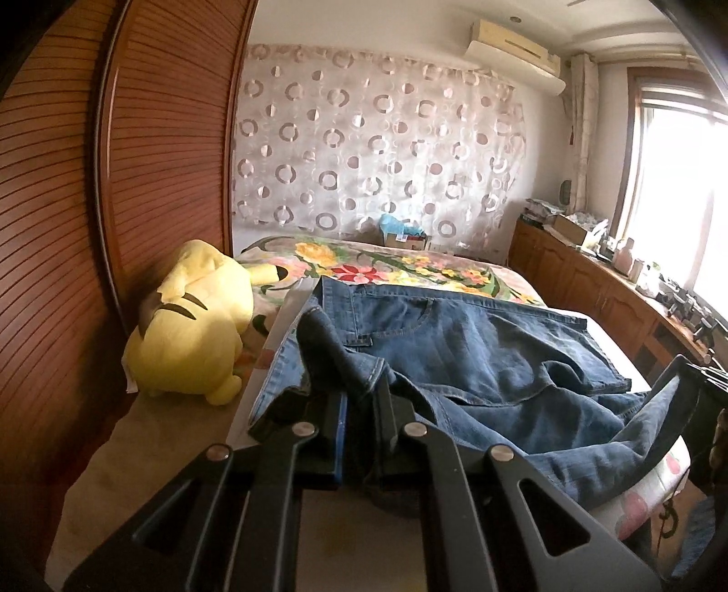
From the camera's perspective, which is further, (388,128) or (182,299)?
(388,128)

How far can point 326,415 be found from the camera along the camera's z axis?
0.084 meters

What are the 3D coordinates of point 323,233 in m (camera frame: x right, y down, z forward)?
(-0.290, -0.515, 2.044)

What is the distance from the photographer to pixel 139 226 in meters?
0.500

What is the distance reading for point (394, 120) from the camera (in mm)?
1643

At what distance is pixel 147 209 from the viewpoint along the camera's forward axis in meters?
0.521

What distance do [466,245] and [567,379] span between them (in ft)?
6.539

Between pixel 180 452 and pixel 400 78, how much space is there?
2.213 metres

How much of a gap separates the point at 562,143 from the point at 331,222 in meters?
2.148

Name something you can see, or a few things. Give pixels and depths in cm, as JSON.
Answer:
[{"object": "blue jeans", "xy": [478, 364], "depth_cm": 30.9}, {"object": "yellow plush toy", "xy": [191, 337], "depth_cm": 40.0}, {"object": "wooden wardrobe", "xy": [150, 150], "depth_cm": 46.7}]

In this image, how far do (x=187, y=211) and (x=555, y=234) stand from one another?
212.7 cm

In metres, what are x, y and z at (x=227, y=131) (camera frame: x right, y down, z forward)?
(-0.531, -0.676, 0.861)

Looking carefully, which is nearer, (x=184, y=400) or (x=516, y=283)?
(x=184, y=400)

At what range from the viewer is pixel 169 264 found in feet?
1.613

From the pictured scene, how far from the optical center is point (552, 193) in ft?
6.236

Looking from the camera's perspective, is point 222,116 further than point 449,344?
Yes

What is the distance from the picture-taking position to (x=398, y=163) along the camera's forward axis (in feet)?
5.955

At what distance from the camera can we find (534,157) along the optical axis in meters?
1.749
